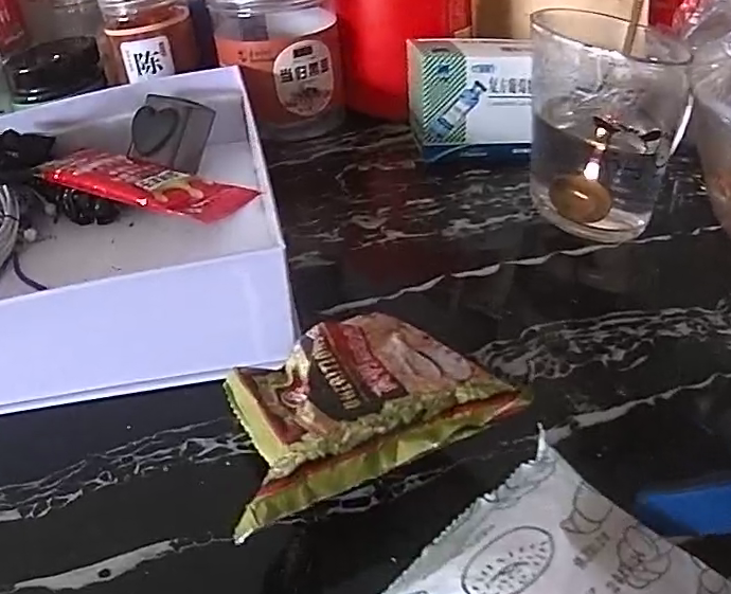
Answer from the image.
[INFO] pixel (651, 341) depth (from camera): 33.8 centimeters
[INFO] deeper object, pixel (702, 75) vs pixel (253, 406): pixel (702, 75)
[INFO] depth diff pixel (461, 247) - pixel (24, 317): 13.8 centimeters
